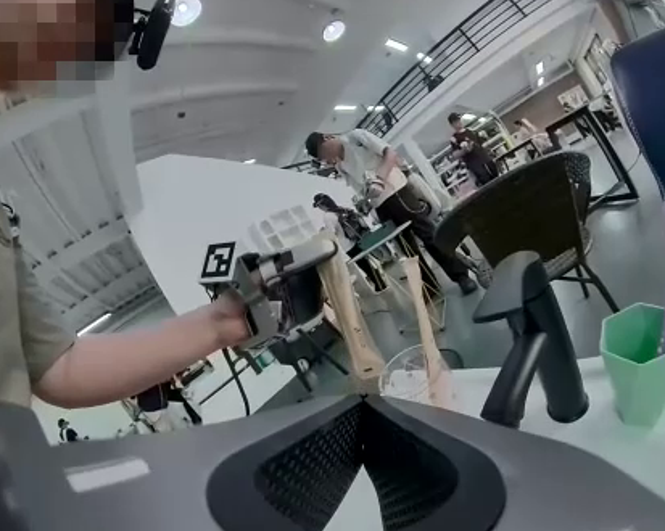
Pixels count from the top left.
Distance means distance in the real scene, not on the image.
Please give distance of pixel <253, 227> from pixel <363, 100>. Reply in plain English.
About 4.37 meters, straight-line.
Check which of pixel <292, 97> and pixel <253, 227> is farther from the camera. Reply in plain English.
It's pixel <292, 97>.
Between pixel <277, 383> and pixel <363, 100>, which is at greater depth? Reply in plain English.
Farther: pixel <363, 100>
